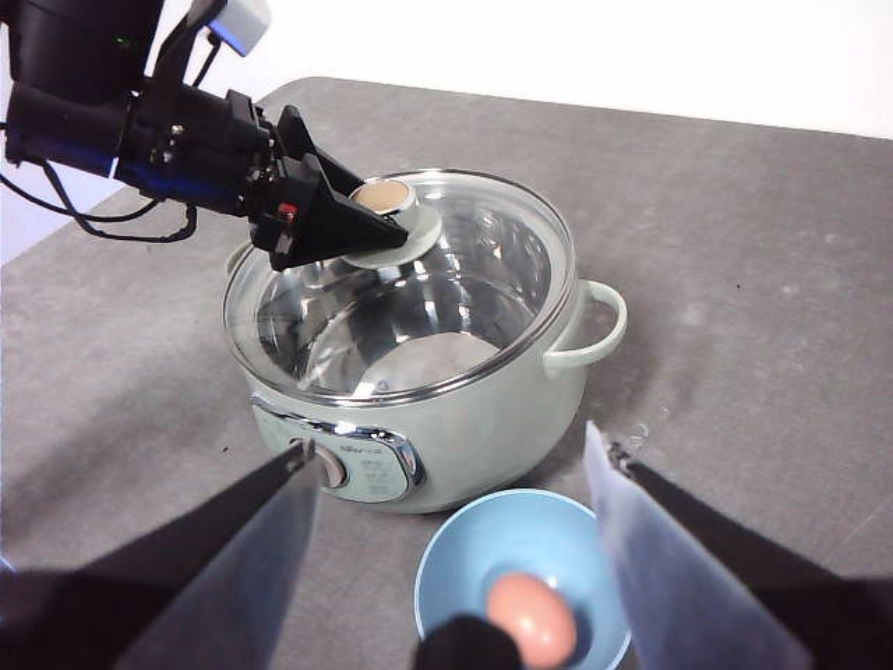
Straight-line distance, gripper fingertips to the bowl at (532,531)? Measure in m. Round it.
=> 0.28
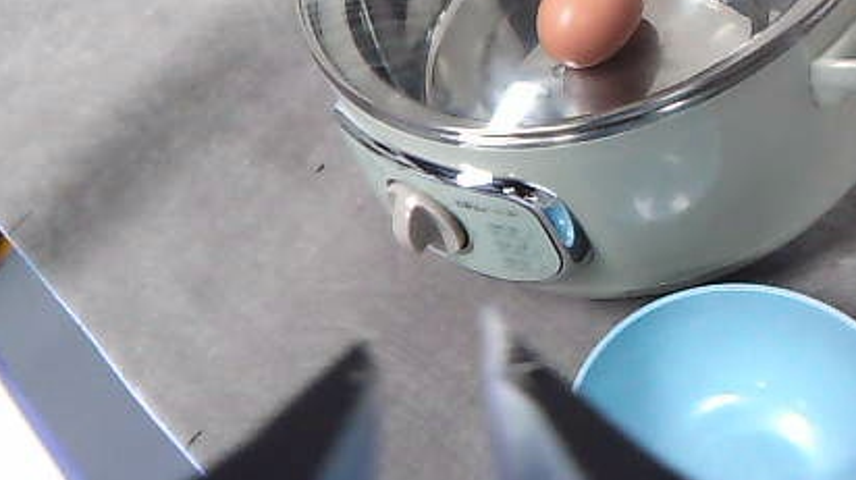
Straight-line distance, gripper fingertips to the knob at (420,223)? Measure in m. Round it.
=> 0.23
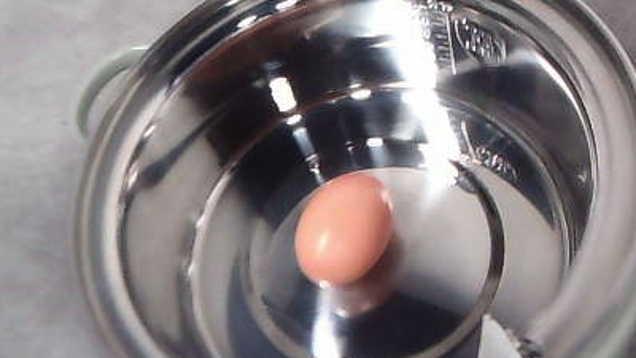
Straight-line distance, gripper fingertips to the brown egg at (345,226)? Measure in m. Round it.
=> 0.20
